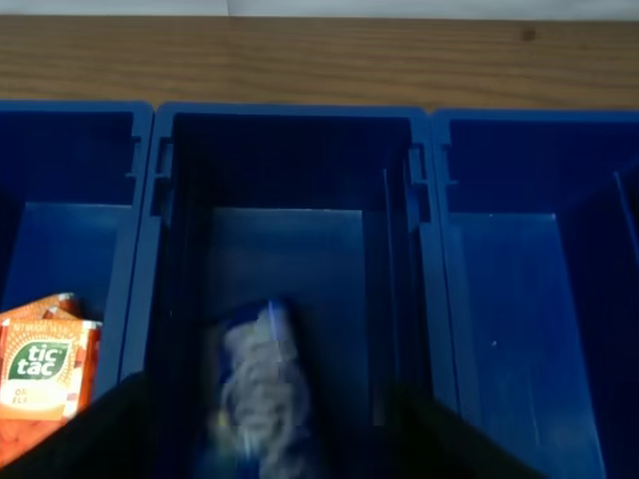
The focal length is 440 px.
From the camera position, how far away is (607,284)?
210 millimetres

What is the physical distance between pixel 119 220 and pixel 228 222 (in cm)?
5.8

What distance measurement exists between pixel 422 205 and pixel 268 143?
0.069 m

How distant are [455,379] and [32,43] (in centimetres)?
29.9

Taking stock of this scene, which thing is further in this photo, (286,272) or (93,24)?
(93,24)

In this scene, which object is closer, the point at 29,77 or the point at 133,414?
the point at 133,414

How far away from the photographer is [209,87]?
0.257 m

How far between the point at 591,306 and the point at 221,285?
0.584ft

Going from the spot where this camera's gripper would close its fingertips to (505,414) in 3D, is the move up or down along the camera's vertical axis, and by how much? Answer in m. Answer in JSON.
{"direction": "down", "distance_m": 0.050}

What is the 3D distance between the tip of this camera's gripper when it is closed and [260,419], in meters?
0.091

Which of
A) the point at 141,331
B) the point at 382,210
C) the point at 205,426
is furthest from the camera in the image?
the point at 382,210

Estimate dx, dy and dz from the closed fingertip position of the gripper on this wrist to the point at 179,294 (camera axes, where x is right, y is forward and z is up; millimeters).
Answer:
(-47, 73, 9)

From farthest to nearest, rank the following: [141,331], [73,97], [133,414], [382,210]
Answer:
[73,97]
[382,210]
[141,331]
[133,414]

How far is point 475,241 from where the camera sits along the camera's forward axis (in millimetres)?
237

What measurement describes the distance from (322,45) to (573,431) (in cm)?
24.7

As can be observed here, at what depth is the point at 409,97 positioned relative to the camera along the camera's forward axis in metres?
0.267

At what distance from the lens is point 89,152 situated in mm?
185

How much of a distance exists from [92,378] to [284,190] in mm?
120

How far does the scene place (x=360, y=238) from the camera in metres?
0.231

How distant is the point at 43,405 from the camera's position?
6.08 inches

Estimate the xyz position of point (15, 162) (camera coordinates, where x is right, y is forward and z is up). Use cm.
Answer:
(-14.3, 19.1, 3.6)

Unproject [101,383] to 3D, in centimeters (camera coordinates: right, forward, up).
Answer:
(-7.1, 13.5, -4.7)

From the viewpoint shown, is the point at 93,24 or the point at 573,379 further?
the point at 93,24

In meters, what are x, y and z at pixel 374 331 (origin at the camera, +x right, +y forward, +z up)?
(0.025, 0.206, -0.043)

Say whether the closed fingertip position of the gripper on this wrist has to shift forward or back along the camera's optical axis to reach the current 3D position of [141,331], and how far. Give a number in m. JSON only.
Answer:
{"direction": "forward", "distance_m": 0.040}

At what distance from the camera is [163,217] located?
0.515 ft

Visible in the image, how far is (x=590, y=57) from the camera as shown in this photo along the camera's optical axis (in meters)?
0.291
